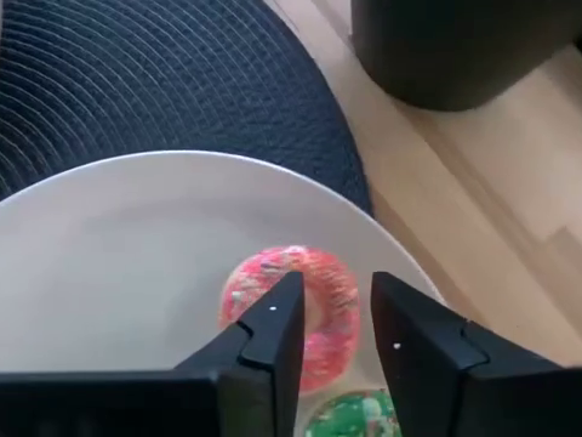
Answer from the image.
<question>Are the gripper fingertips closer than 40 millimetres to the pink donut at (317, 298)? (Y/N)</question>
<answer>Y.</answer>
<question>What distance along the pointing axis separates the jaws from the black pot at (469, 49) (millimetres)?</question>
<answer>Approximately 48 millimetres.</answer>
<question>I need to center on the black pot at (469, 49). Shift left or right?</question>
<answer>Right.</answer>
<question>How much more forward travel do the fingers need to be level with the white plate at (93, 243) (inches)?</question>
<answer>Approximately 1.4 inches.</answer>
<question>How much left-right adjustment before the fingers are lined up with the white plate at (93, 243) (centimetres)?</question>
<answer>8.8 centimetres left.</answer>
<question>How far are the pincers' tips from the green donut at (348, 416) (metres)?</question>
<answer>Approximately 0.043 metres.</answer>
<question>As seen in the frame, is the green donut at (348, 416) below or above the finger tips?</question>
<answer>Below.</answer>
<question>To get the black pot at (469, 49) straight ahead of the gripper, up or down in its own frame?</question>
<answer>Up.</answer>
